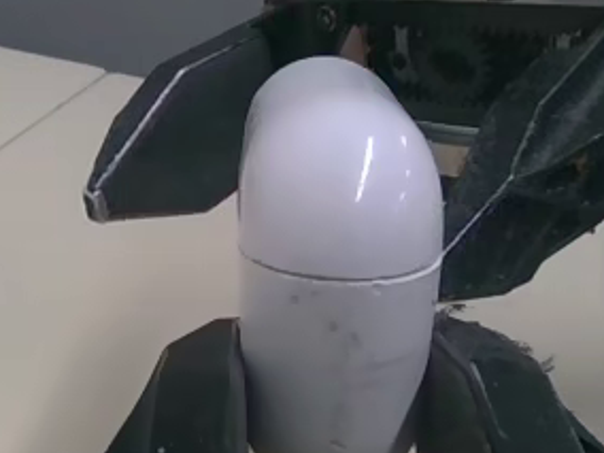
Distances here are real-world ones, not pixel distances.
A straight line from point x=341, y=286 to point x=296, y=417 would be 0.6 inches long.
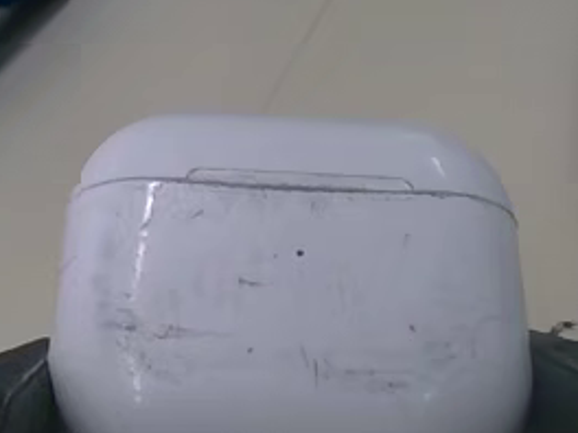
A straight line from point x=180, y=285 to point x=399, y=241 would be 0.9 inches long.
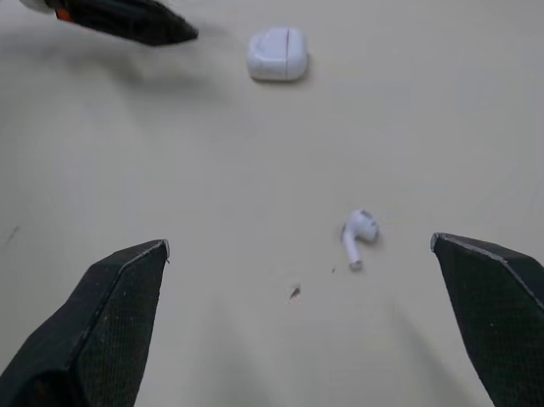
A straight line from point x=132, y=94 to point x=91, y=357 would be 9.9 inches long.
